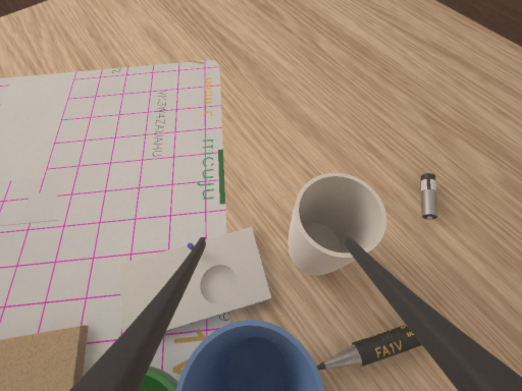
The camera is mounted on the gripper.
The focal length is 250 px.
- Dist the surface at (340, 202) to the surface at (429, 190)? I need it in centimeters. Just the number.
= 12.8
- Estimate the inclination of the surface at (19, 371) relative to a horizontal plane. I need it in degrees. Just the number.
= 0
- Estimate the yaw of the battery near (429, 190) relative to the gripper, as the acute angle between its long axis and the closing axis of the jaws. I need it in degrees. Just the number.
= 76
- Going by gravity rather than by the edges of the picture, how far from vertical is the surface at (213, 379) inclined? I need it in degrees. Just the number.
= 8
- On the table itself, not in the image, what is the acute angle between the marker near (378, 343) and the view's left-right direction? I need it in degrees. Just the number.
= 16
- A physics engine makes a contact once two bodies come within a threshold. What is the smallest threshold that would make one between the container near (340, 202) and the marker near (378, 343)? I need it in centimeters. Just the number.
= 5.9
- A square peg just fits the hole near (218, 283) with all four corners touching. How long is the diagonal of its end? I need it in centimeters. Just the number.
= 3.5
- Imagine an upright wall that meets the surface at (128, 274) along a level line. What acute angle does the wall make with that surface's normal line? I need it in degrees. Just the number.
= 0
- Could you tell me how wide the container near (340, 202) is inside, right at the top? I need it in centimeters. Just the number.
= 5.4
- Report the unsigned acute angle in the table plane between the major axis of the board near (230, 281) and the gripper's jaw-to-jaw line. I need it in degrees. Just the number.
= 15
